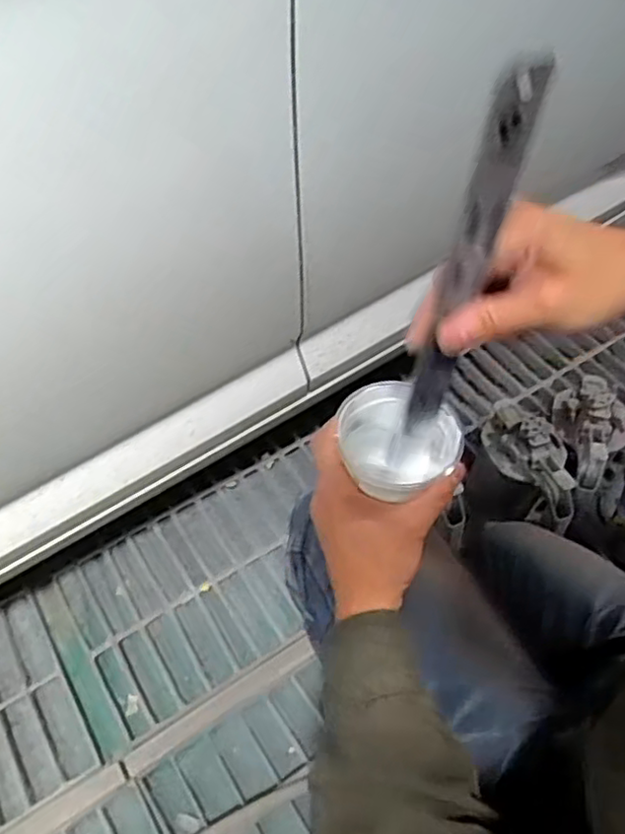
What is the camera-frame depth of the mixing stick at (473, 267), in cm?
34.7
